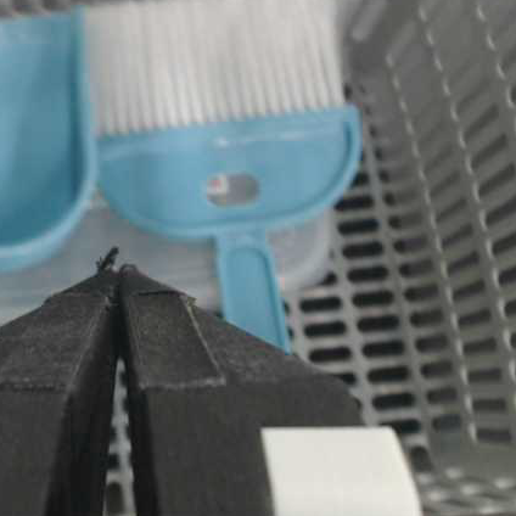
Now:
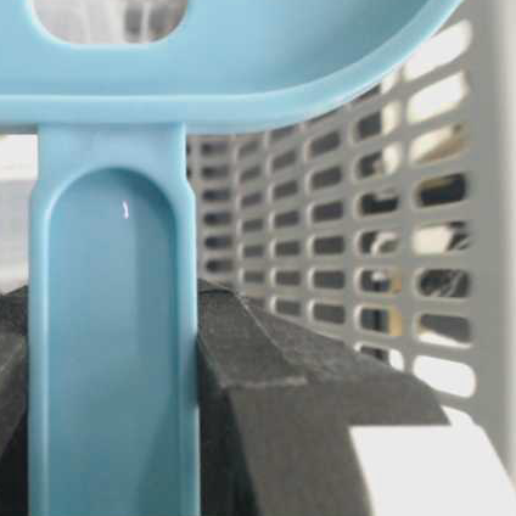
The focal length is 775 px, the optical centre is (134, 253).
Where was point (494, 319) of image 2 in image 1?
out of view
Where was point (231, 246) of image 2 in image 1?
[431, 271]
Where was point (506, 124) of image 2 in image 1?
out of view
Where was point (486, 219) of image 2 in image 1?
out of view
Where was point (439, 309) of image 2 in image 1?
out of view
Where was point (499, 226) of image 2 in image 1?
out of view
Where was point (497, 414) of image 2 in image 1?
out of view
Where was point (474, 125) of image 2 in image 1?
out of view
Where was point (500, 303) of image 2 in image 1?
out of view
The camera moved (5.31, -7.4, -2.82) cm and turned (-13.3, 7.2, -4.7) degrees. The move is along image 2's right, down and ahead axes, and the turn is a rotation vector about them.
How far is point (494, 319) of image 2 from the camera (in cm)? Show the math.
Match in image 1: out of view, so can't triangulate
Depth by eye ≈ 25.1 cm
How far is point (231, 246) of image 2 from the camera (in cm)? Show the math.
Match in image 1: (431, 271)
Lens distortion: small
Without the rotation = (431, 271) rotated by (13.3, -7.2, 4.7) degrees = (333, 112)
Parallax in y = 112 - 246 = -134 px
Pixels from centre = 112 - 253 = -141 px
Depth = (focal length × move down - pixels from centre × move ahead) / parallax = (775 × (-7.4) - (-141) × (-2.82)) / (-134) = (-5735 - 397.62) / (-134) = -6132.62 / (-134) = 45.8 cm
